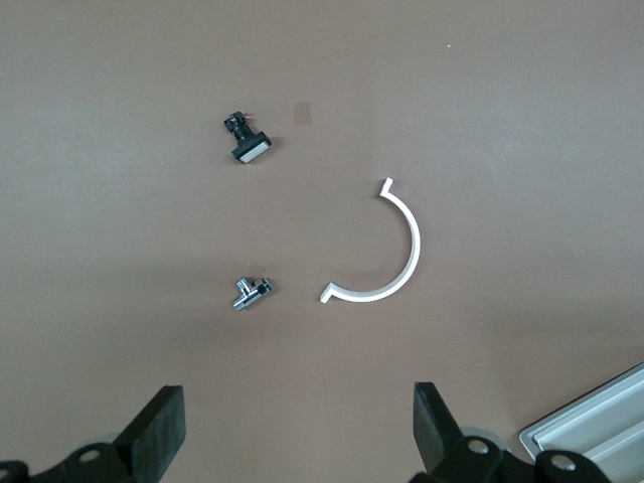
Q1. The curved white strip: nearer than 60 cm to the end effector's fingertips?
[A] Yes [B] No
A1. A

Q2. The small metal fitting at column 260, row 287: nearer than 90 cm to the end effector's fingertips?
[A] No [B] Yes
A2. B

